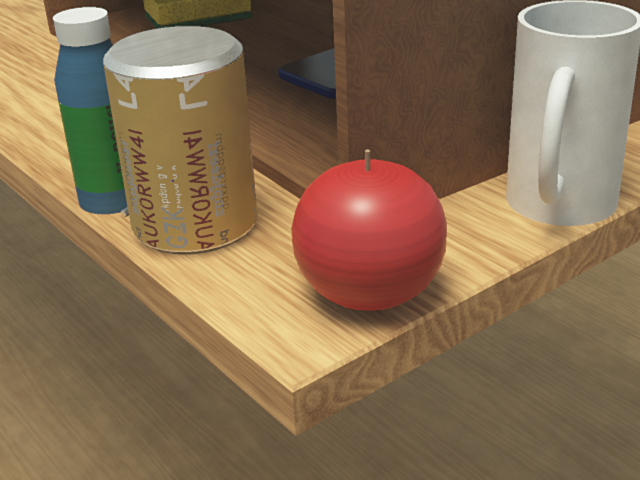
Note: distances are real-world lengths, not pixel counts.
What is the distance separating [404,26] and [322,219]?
0.422 feet

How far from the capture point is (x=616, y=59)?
0.481 metres

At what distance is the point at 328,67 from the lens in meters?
0.716

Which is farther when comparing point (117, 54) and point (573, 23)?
point (573, 23)

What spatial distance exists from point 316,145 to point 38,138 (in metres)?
0.208

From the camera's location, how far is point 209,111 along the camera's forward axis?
0.478m

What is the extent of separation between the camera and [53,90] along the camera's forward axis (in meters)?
0.749

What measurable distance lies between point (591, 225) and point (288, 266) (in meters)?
0.175

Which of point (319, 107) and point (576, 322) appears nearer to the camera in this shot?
point (319, 107)

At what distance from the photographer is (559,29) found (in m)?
0.533

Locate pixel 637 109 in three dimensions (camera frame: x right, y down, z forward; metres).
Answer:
(0.221, -0.091, 0.643)

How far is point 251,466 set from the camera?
1.232 meters

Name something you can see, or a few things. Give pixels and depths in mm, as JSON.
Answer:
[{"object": "bottle", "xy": [88, 109], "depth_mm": 529}]

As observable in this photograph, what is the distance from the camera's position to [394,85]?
0.504m

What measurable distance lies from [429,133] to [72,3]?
47.5 centimetres

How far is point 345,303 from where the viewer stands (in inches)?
17.54

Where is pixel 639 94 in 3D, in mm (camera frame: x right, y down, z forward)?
(220, -100, 637)

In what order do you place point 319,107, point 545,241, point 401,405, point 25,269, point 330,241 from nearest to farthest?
point 330,241 → point 545,241 → point 319,107 → point 401,405 → point 25,269
